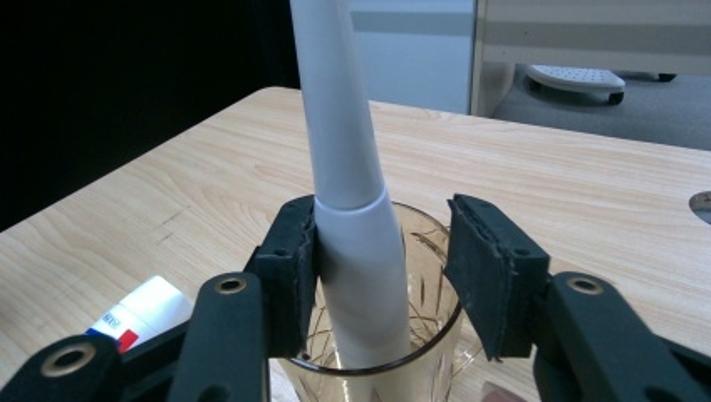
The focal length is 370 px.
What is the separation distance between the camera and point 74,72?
1021 millimetres

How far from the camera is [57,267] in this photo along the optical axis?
303 mm

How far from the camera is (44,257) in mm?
316

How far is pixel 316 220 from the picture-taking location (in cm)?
8.6

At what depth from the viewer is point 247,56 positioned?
4.718 feet

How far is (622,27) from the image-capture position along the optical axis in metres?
1.00

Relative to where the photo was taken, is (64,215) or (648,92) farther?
(648,92)

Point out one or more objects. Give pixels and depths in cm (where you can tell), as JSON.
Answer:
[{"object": "white toothbrush handle", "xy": [342, 168], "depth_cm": 7.5}, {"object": "amber glass cup", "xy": [436, 359]}]

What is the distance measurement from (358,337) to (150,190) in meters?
0.36

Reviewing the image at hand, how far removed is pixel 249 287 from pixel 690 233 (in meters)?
0.31

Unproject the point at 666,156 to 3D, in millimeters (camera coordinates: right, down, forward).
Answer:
(271, -38, 314)

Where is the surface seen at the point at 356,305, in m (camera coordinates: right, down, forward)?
(0.000, 0.026, 0.090)

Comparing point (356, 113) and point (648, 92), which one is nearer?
point (356, 113)

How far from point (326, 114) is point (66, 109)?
4.187 ft

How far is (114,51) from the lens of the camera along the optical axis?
1.09 m

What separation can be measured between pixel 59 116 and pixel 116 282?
102.5 cm

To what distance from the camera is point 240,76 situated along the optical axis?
1.48m

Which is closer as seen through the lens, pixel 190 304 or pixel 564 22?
pixel 190 304
